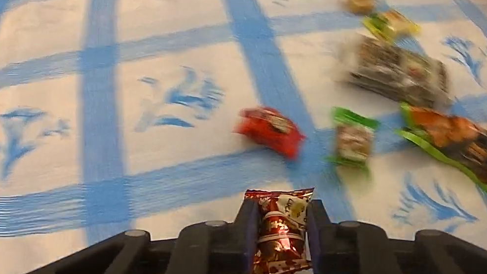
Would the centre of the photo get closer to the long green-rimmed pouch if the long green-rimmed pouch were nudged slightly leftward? yes
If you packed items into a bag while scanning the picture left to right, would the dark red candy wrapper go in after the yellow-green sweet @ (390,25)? no
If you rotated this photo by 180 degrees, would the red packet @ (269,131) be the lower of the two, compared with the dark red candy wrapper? yes
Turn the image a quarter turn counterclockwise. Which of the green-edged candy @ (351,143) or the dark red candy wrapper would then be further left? the green-edged candy
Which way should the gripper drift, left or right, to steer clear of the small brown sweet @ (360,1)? left
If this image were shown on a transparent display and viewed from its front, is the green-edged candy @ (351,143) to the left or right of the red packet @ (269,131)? right
